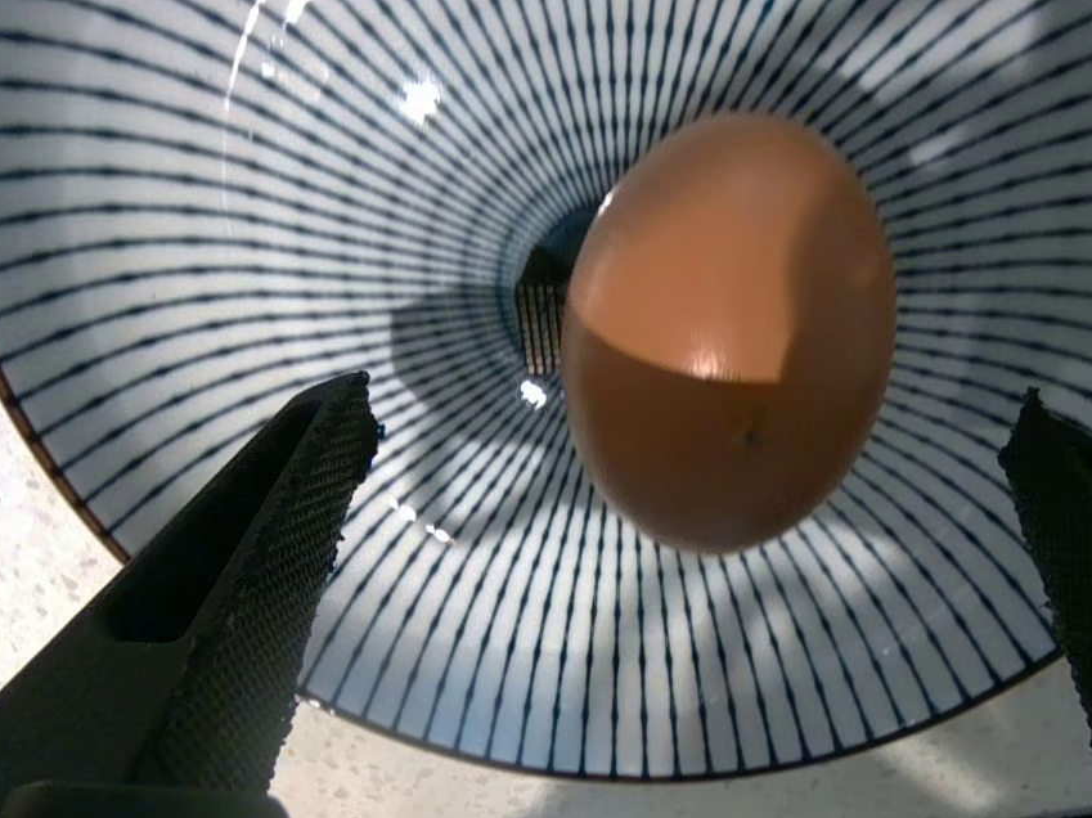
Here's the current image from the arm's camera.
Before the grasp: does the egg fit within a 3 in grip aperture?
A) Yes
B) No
A
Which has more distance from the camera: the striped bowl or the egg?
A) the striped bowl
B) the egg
A
